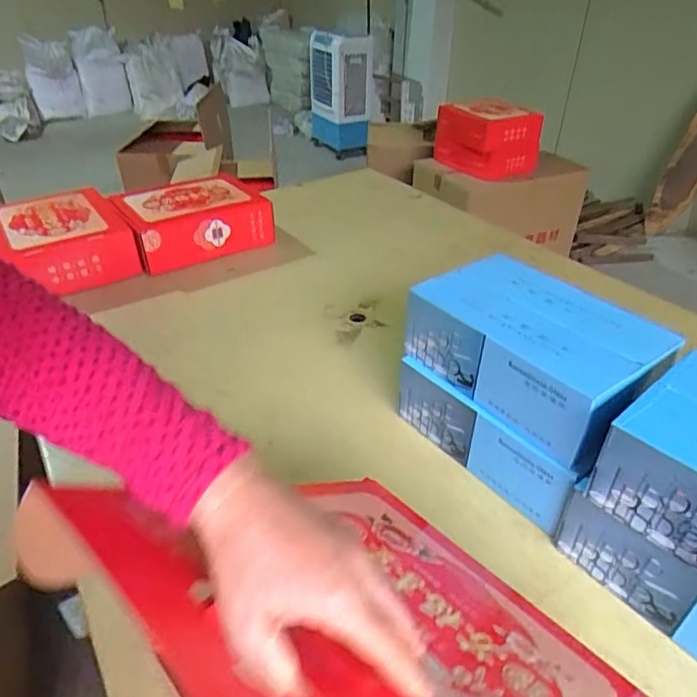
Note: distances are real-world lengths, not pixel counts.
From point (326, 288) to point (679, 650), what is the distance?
863 mm

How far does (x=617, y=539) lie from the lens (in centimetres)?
58.3

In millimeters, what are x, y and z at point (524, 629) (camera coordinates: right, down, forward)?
(145, 231, 437)

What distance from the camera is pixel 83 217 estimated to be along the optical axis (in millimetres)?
1187

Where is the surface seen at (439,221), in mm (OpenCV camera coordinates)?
(239, -333, 1402)

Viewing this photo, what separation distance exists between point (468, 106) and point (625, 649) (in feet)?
6.955

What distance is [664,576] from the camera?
555 millimetres

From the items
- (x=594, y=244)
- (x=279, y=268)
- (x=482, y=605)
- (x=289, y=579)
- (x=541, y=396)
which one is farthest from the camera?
(x=594, y=244)

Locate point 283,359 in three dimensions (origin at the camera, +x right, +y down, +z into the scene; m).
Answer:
(-0.127, 0.021, 1.038)

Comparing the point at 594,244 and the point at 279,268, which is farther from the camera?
the point at 594,244

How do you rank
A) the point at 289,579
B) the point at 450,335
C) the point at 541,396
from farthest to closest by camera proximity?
1. the point at 450,335
2. the point at 541,396
3. the point at 289,579

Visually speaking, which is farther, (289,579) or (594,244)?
(594,244)

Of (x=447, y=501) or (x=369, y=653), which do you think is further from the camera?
(x=447, y=501)

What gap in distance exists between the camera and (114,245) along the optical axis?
3.791 feet

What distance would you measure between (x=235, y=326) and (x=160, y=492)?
2.734ft

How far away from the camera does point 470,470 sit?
76.2cm

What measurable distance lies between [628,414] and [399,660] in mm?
371

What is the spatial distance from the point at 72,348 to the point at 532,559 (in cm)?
57.6

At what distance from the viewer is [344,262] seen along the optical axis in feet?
4.409

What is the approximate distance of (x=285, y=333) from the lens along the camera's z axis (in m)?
1.082

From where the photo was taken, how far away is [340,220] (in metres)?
1.433

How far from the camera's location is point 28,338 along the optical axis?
0.328m

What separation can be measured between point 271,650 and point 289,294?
0.957m
